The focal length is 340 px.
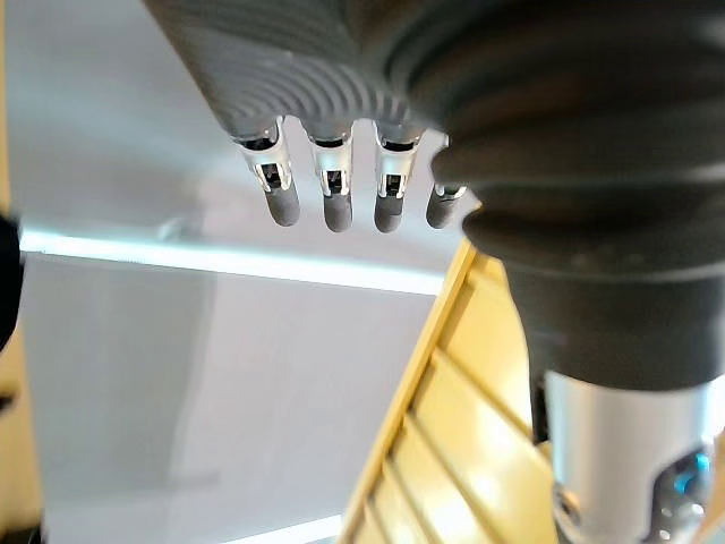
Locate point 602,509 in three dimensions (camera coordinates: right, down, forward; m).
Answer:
(0.043, 0.042, 0.064)

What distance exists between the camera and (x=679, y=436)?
56 mm

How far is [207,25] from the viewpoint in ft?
0.198

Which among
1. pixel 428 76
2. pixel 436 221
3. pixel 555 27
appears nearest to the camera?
pixel 555 27

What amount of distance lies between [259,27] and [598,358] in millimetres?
83

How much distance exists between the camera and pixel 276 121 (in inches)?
4.33

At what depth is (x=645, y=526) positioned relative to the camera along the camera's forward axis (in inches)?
2.43

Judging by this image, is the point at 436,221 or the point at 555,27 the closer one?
the point at 555,27

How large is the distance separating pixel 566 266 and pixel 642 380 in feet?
0.079

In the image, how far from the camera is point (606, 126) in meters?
0.045

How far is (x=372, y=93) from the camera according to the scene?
8.7cm

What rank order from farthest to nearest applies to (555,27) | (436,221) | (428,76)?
(436,221) > (428,76) > (555,27)

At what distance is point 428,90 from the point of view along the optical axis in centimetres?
6.8

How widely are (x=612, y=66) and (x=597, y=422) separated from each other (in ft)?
0.183

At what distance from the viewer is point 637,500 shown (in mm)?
60

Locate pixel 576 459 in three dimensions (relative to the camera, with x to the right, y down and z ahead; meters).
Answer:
(0.039, 0.034, 0.065)

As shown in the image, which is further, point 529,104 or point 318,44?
point 318,44

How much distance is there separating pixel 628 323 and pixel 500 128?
0.121 feet

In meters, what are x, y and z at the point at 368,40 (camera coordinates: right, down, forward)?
(0.000, -0.048, 0.067)

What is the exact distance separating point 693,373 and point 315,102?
10.0 centimetres

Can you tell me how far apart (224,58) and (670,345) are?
95 millimetres

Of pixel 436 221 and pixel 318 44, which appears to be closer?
pixel 318 44

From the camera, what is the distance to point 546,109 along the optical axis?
0.155 ft
